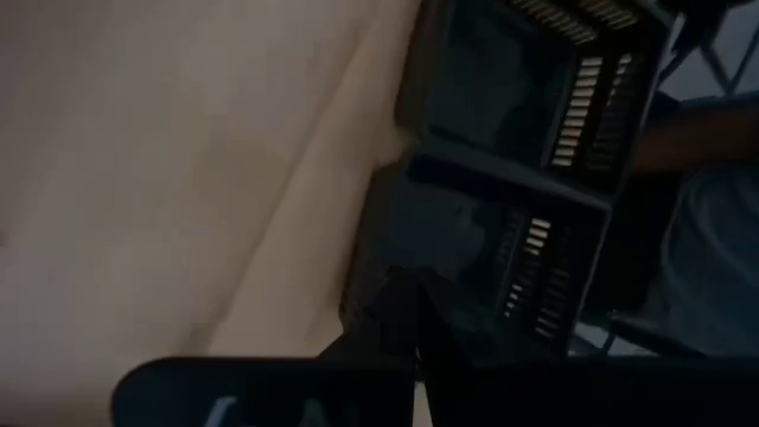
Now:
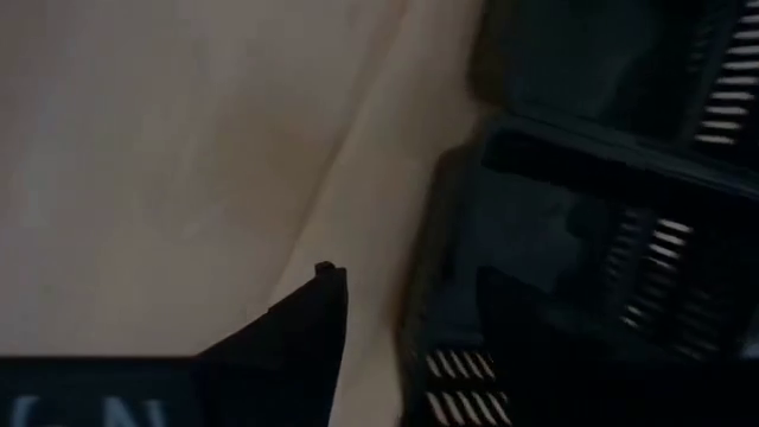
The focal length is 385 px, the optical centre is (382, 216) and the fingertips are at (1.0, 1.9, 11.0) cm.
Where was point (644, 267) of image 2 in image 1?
[523, 256]
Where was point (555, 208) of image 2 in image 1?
[459, 210]
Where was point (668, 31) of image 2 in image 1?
[532, 88]
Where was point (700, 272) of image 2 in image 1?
[558, 256]
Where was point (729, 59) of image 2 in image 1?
[569, 110]
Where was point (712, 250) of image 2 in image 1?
[565, 241]
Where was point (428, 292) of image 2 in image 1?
[367, 272]
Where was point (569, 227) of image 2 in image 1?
[469, 226]
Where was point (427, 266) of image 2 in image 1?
[366, 252]
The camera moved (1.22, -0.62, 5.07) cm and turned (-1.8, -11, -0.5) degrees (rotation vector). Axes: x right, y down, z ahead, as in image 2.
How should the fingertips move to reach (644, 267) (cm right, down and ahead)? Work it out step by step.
Match in image 1: (523, 256)
Lens distortion: small, but the parallax is too slight for a reliable depth
Estimated depth ≈ 19.0 cm
Right of the camera ≈ 13.1 cm
Down from the camera ≈ 2.5 cm
Offset = (right, down, depth) - fingertips = (13.1, 2.5, 19.0) - (1.0, 1.9, 11.0) = (12.1, 0.6, 8.0) cm
Between the fingers? no
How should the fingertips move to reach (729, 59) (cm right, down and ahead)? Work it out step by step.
Match in image 1: (569, 110)
Lens distortion: small
Corrected for the turn = (569, 110) rotated by (1.8, 11, 0.5) degrees = (675, 85)
Disparity in x = 675 - 729 = -54 px
Pixels from centre = 675 - 382 = 293 px
Depth = (focal length · move right - pixels from centre · move ahead) / disparity = (385 · 1.22 - 293 · 5.07) / (-54) = (469.7 - 1485.51) / (-54) = -1015.81 / (-54) = 18.8 cm
Right of the camera ≈ 17.2 cm
Down from the camera ≈ -7.8 cm
Offset = (right, down, depth) - fingertips = (17.2, -7.8, 18.8) - (1.0, 1.9, 11.0) = (16.2, -9.7, 7.8) cm
Between the fingers? no
